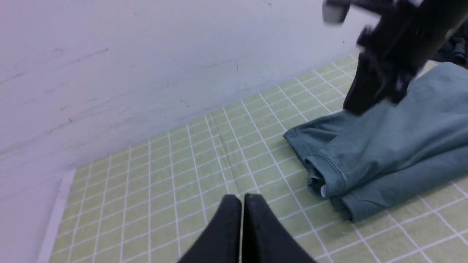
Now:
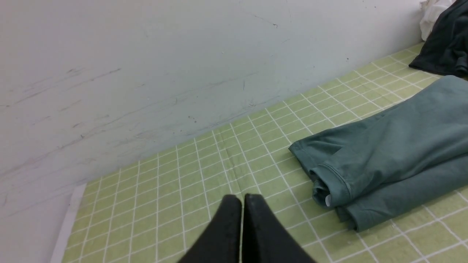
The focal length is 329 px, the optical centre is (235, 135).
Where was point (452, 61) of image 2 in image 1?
[450, 47]
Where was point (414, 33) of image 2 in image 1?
hidden
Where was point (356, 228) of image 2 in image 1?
[351, 219]
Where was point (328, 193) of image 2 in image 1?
[323, 183]
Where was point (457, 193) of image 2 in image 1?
[453, 184]
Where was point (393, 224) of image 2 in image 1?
[389, 215]
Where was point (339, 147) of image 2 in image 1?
[334, 135]
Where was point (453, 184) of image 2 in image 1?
[449, 175]
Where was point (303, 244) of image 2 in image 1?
[298, 235]
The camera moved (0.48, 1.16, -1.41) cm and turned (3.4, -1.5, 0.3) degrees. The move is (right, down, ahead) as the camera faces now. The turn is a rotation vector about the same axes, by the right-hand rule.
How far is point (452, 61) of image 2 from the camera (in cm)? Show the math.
Match in image 1: (450, 47)
Lens distortion: small
Without the rotation = (450, 47) rotated by (-3.4, 1.5, -0.3) degrees = (459, 65)
Shift in x = 459 - 452 = 7 px, too small to triangulate
Estimated depth ≈ 67.6 cm
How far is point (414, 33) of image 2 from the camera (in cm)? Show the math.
Match in image 1: hidden, so can't triangulate
Estimated depth ≈ 84.0 cm
